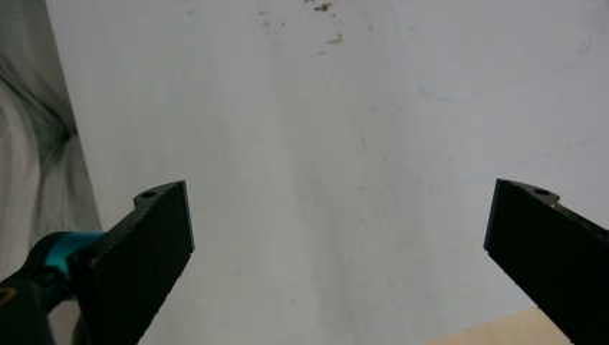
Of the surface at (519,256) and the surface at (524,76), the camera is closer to the surface at (519,256).
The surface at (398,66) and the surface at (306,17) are 9.5cm apart.
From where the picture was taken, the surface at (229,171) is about 27.3cm away.
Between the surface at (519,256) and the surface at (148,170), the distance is 27.0cm.
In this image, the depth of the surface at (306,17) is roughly 28.5cm.
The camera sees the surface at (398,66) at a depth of 28.5cm.
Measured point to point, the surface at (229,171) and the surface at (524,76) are 28.7cm apart.
